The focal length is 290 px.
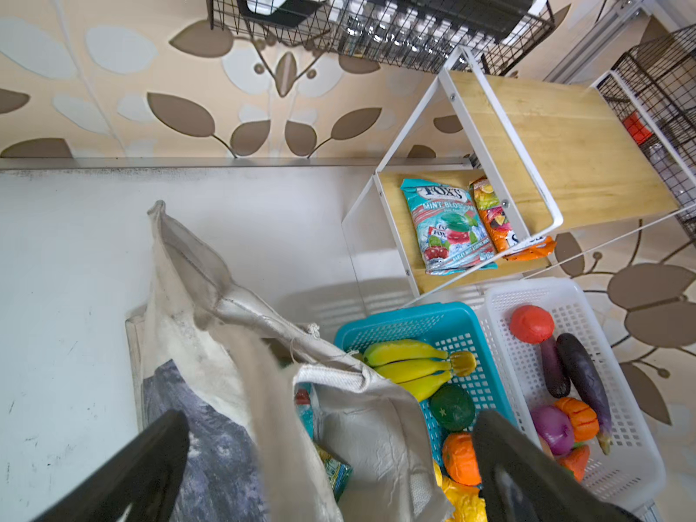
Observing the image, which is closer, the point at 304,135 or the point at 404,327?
the point at 404,327

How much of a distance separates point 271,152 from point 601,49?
690 mm

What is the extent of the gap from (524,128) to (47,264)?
66.8 cm

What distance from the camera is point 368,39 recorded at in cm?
30.2

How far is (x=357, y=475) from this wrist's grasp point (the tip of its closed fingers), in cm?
32.2

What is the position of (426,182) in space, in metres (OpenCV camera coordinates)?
(0.126, -0.120, 0.478)

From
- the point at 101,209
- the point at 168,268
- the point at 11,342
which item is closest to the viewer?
the point at 168,268

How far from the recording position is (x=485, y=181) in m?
0.516

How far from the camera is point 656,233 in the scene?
574mm

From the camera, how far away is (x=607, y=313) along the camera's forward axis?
2.164 ft

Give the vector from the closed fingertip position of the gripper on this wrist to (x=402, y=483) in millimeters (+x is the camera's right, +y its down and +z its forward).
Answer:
(65, 177, 228)

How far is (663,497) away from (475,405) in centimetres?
46.4

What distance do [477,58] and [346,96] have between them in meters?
0.266

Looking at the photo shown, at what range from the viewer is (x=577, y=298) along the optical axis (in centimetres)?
62.2

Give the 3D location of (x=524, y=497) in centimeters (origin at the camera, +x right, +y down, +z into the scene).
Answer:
(4.1, 5.2, 7.1)

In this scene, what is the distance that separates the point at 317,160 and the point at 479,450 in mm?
649

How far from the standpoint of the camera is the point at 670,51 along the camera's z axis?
0.482 meters

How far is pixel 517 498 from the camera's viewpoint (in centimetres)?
7.4

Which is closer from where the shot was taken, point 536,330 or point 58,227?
point 58,227

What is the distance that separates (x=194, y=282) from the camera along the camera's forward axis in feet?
0.731

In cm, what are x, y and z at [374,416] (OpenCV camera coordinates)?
(3.2, 17.8, 35.8)

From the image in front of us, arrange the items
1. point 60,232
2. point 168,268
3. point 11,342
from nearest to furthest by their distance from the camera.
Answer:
point 168,268 → point 11,342 → point 60,232

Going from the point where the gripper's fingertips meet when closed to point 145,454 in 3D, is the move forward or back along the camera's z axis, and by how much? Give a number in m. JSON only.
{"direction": "back", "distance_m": 0.031}

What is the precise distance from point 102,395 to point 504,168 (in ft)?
1.825

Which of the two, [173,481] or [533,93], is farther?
[533,93]

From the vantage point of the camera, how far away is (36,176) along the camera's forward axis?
45.0 centimetres

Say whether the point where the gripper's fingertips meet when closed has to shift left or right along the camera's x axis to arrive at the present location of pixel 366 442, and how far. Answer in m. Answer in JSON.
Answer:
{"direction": "right", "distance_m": 0.027}
